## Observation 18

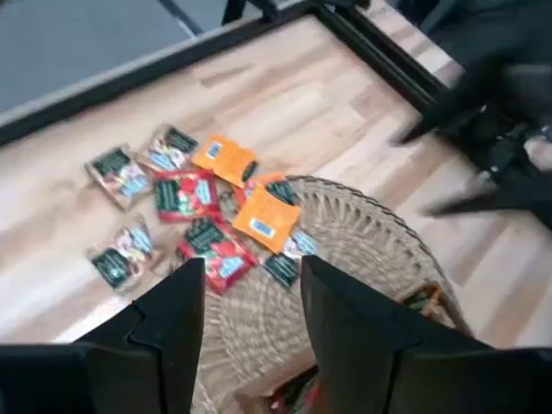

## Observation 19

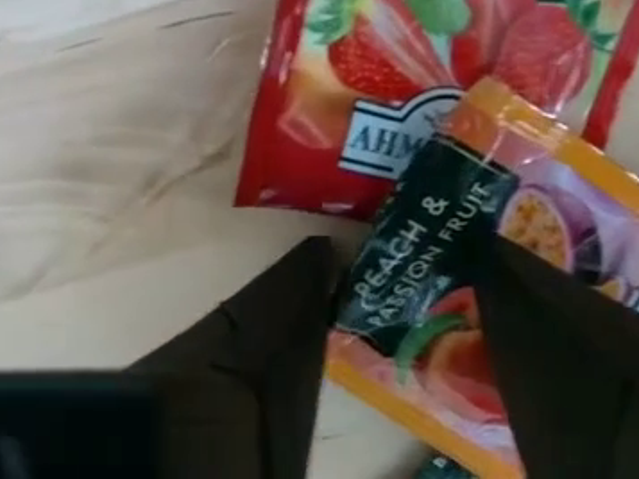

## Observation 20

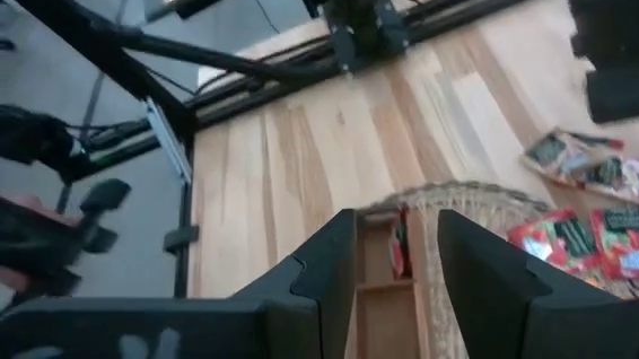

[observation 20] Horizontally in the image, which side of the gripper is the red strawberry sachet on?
right

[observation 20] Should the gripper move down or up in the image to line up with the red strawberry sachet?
down

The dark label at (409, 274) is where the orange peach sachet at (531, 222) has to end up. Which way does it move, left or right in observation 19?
left

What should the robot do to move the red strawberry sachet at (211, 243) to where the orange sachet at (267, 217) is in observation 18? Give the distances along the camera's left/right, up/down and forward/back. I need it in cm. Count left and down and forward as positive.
(-6.9, -2.9, +2.4)

